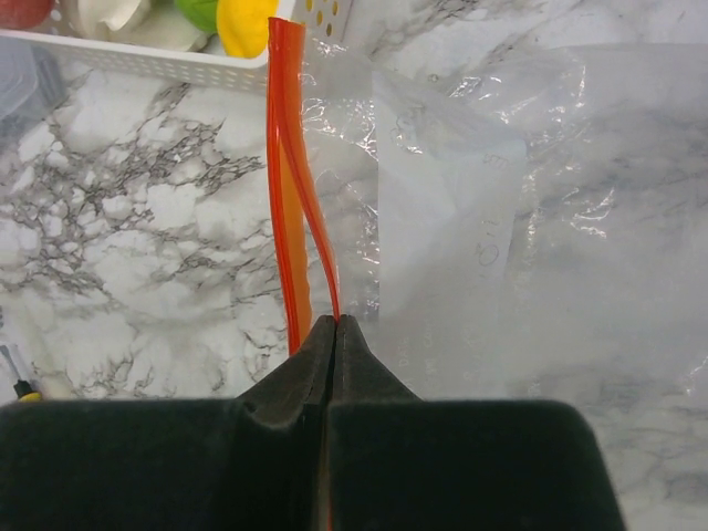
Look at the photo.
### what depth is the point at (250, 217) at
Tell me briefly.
Looking through the camera, the point at (250, 217) is about 34.5 centimeters away.

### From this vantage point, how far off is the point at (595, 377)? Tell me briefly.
Looking through the camera, the point at (595, 377) is about 25.1 centimeters away.

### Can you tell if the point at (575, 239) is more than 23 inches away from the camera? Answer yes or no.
no

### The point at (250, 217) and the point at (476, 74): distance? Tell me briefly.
Measured in 3D, the distance from the point at (250, 217) to the point at (476, 74) is 19.4 centimeters.

